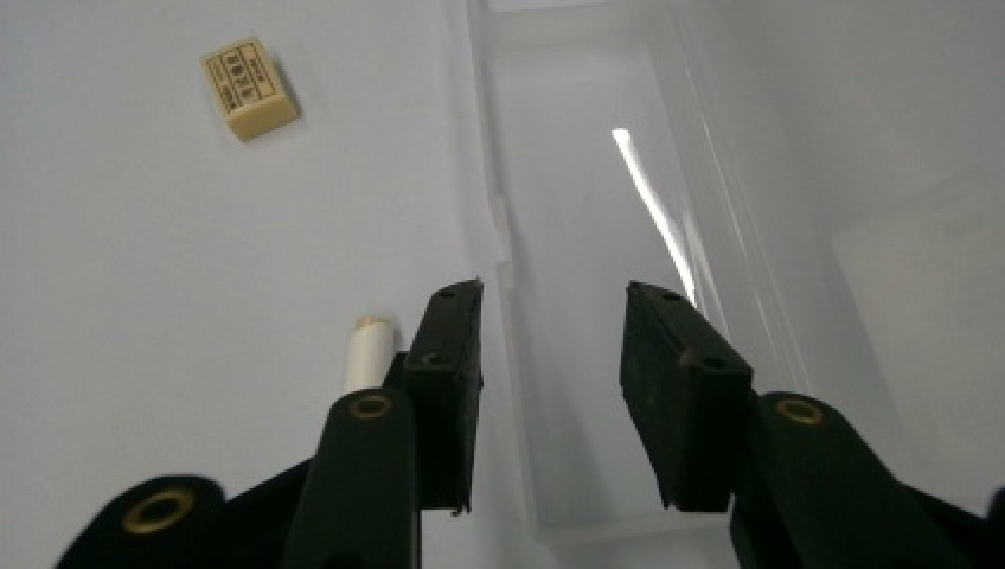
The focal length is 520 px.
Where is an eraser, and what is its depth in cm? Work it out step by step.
Location: (247, 88)
Endpoints: (227, 45), (269, 130)
Apparent size = sqrt((269 - 227)^2 + (130 - 45)^2) = 95 px
Real size: about 3.5 cm
Distance from the camera = focal length * real size / apparent size = 520 * 3.5 / 95 = 19.2 cm
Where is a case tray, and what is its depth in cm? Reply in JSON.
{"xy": [593, 238], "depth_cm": 17.1}
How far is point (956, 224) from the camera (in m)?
0.104
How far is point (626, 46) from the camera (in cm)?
20.0
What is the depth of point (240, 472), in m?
0.147
